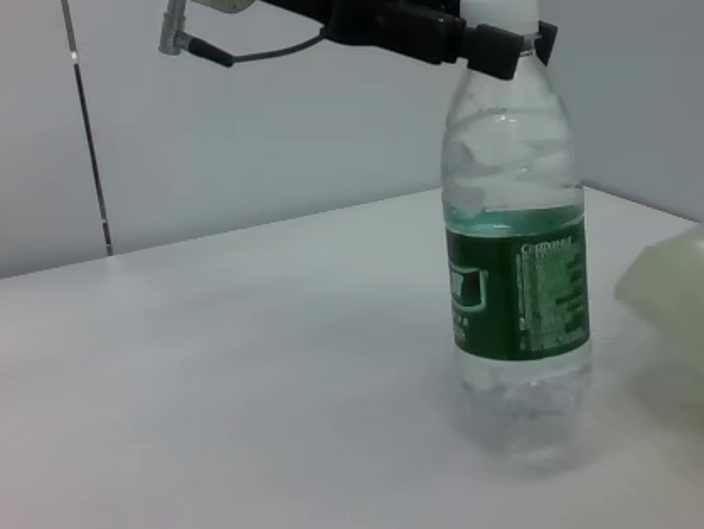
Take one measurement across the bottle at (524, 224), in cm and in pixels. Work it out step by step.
Real size ≈ 6.0 cm
Edge pixels: (447, 231), (583, 220)
Size in the image = sqrt((583 - 447)^2 + (231 - 220)^2) = 136 px
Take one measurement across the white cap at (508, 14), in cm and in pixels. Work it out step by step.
Real size ≈ 3.3 cm
Edge pixels: (460, 14), (538, 14)
Size in the image = 538 - 460 = 78 px
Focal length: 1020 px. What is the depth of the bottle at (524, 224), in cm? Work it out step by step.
Depth = focal length * real size / size in the image = 1020 * 6.0 / 136 = 45.0 cm
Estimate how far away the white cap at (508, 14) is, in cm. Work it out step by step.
Depth = focal length * real size / size in the image = 1020 * 3.3 / 78 = 43.2 cm
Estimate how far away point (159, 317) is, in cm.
67.9
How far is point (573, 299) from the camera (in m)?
0.452
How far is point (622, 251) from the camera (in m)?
0.719
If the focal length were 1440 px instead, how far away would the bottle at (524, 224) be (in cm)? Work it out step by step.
Depth = focal length * real size / size in the image = 1440 * 6.0 / 136 = 63.5 cm
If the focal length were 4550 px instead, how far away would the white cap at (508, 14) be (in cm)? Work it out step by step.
Depth = focal length * real size / size in the image = 4550 * 3.3 / 78 = 192.5 cm
